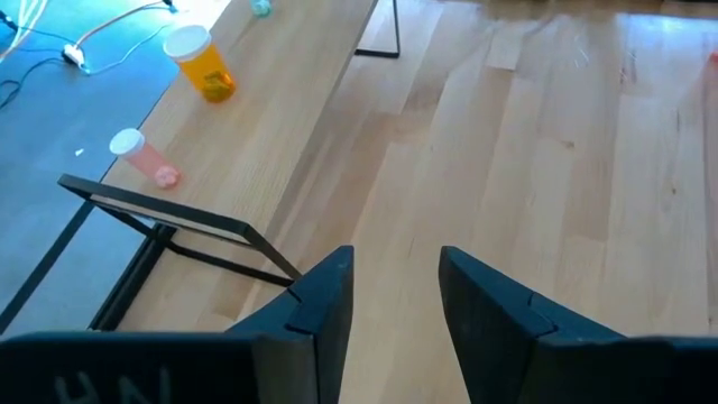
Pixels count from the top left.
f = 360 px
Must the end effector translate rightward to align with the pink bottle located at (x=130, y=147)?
no
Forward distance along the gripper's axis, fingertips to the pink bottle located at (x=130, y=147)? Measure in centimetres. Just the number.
19.9
